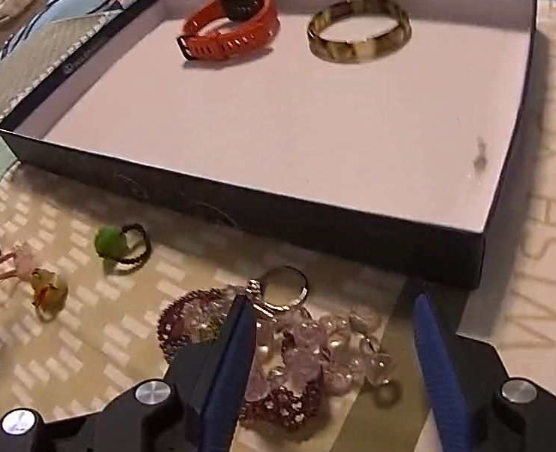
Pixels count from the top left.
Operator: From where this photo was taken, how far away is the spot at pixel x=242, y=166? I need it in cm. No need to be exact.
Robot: 21 cm.
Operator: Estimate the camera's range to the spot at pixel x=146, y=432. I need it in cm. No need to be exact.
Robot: 7 cm.
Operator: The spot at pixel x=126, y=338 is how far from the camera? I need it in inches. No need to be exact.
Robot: 7 in.
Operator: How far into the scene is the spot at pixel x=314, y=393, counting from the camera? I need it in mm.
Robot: 136 mm.
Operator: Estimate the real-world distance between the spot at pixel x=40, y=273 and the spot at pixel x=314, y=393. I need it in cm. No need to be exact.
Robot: 14 cm.
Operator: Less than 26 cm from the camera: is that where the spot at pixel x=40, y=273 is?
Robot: Yes.
